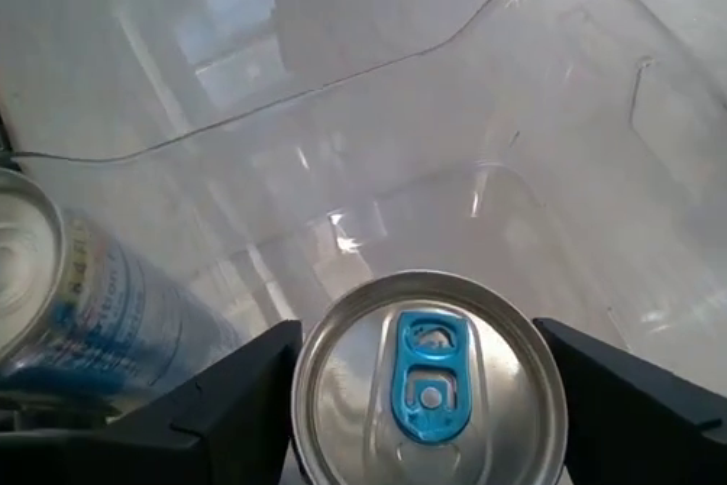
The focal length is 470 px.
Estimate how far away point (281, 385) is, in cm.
8.9
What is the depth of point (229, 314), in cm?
23.8
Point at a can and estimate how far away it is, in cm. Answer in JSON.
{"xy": [432, 422], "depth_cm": 8.2}
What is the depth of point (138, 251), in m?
0.252
